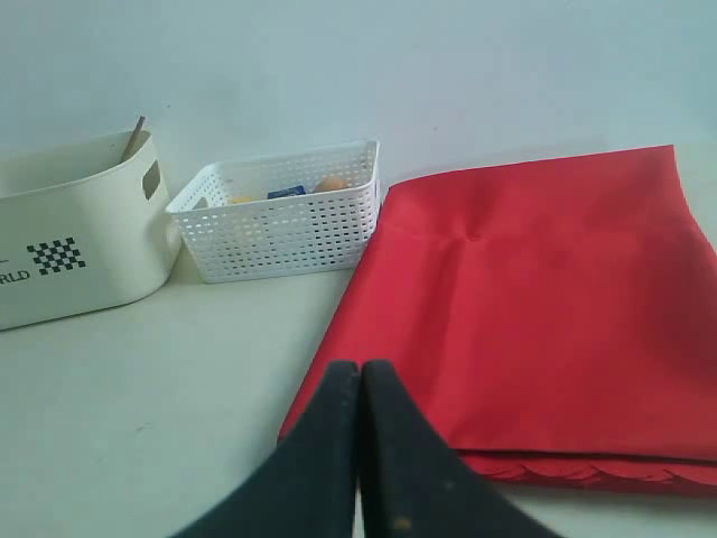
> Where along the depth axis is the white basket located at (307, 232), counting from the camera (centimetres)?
55.2 centimetres
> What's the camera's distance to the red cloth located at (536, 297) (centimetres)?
44.6 centimetres
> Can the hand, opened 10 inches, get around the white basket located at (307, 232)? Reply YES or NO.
YES
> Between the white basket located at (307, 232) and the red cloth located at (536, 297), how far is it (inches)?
8.9 inches
